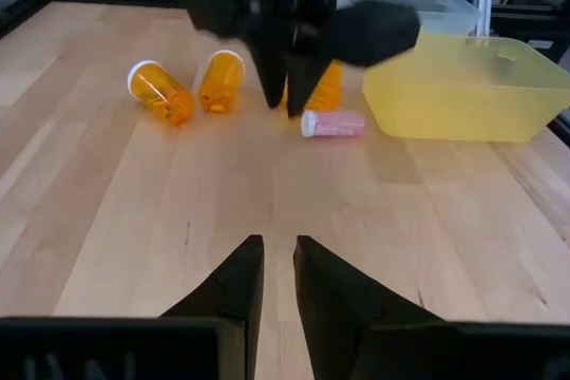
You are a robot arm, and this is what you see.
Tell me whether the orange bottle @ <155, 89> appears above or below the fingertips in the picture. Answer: The orange bottle @ <155, 89> appears above the fingertips in the picture.
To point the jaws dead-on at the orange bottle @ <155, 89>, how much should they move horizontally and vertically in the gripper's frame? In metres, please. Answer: You'd move 0.107 metres left and 0.037 metres up.
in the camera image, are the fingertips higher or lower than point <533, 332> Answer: In the camera image, the fingertips appear higher than point <533, 332>.
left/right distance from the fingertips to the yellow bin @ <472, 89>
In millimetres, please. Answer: For the yellow bin @ <472, 89>: 198 millimetres right.
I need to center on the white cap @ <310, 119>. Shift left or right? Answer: The answer is right.
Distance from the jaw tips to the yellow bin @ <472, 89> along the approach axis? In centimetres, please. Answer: Approx. 23.6 centimetres.
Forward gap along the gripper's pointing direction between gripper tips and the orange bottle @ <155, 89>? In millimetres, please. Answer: That'd be 268 millimetres.
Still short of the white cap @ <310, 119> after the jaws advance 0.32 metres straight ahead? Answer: No.
